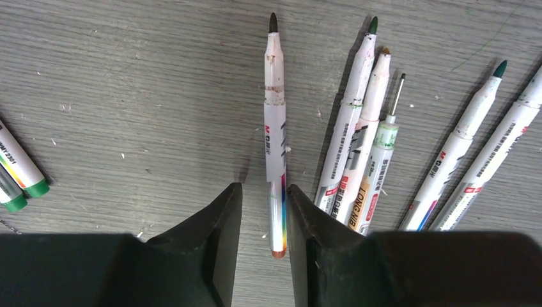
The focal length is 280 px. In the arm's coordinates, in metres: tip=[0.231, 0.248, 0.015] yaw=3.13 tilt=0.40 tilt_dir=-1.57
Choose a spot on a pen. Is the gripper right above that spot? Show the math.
Pen: at (457, 143)
Spot straight below the gripper: (262, 183)
Offset right in the picture ≈ 0.097 m
Offset up in the picture ≈ 0.028 m
Picture right, in the arm's axes = (cos(yaw), sin(yaw)) = (cos(3.13), sin(3.13)) = (-1.000, 0.012)
Picture up, in the arm's axes = (-sin(yaw), cos(yaw)) = (-0.012, -1.000)
Move = offset right * picture right + offset up * picture up = 0.097 * (-1.000, 0.012) + 0.028 * (-0.012, -1.000) = (-0.097, -0.027) m
Goal = tip + move = (0.231, 0.248) + (-0.097, -0.027) = (0.134, 0.221) m
Distance to move = sqrt((-0.097)^2 + (-0.027)^2) = 0.101 m
Lined up (within 0.02 m)? 0.101 >= 0.02, so no
